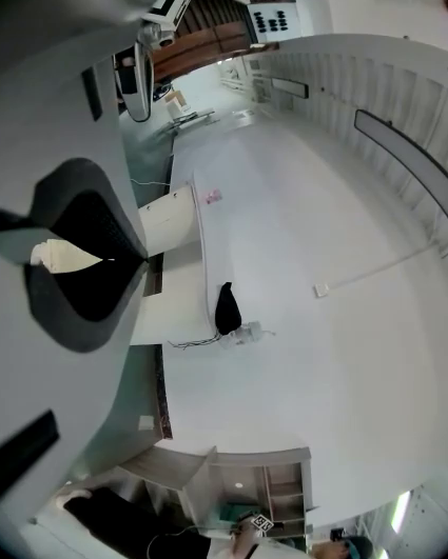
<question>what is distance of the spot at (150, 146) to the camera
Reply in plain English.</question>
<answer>Somewhere near 1.64 meters.</answer>
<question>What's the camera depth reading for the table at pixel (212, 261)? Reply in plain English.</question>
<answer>It's about 0.77 meters away.</answer>
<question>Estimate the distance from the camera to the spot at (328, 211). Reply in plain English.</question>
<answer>Roughly 1.10 meters from the viewpoint.</answer>
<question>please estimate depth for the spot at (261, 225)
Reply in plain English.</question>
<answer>Somewhere near 1.24 meters.</answer>
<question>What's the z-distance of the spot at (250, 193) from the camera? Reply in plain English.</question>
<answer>Approximately 1.39 meters.</answer>
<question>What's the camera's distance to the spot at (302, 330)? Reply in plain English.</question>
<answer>Roughly 0.93 meters.</answer>
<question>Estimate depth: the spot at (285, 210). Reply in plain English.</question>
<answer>Somewhere near 1.22 meters.</answer>
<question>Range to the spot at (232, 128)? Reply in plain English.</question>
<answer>1.96 meters.</answer>
